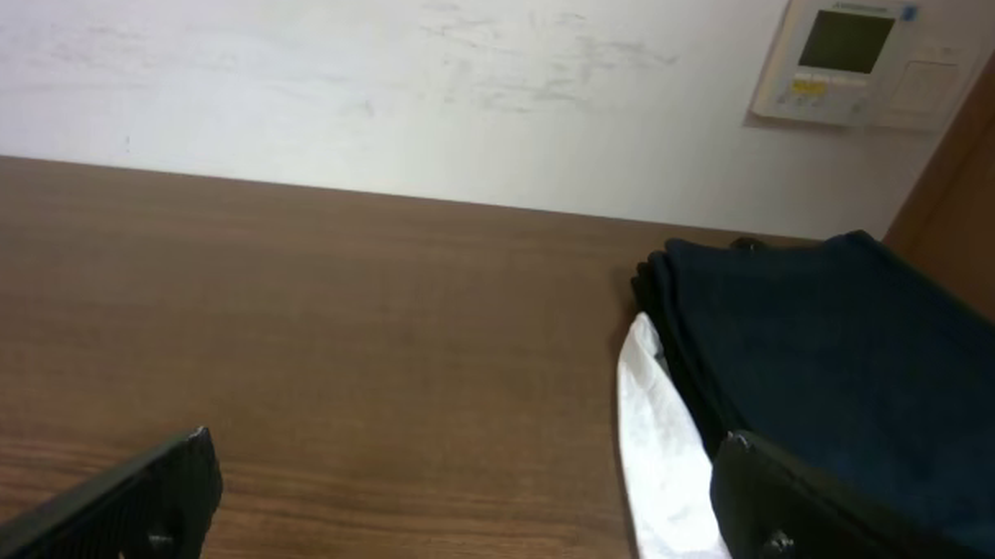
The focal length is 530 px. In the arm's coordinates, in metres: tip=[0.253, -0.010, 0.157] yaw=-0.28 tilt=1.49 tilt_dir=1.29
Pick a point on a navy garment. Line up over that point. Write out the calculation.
Navy garment: pixel (833, 346)
Spot straight below the gripper: below the picture
Error right in the picture ≈ 0.289 m
Error up in the picture ≈ 0.251 m
Picture right, in the arm's axes = (cos(yaw), sin(yaw)) = (cos(-0.28), sin(-0.28)) = (0.961, -0.276)
Picture up, in the arm's axes = (-sin(yaw), cos(yaw)) = (0.276, 0.961)
Move = error right × picture right + error up × picture up = 0.289 × (0.961, -0.276) + 0.251 × (0.276, 0.961) = (0.347, 0.161) m
Target = tip + move = (0.253, -0.010) + (0.347, 0.161) = (0.600, 0.151) m
Length of the move = √(0.347² + 0.161²) = 0.383 m
Already lined up (within 0.02 m)? 0.383 ≥ 0.02, so no
